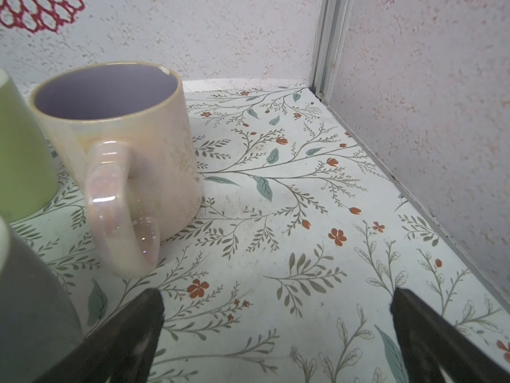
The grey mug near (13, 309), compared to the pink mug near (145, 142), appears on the left side in the image.
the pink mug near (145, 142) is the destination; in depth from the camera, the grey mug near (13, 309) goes farther
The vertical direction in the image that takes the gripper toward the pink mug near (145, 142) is up.
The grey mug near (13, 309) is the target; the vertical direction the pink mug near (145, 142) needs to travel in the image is down.
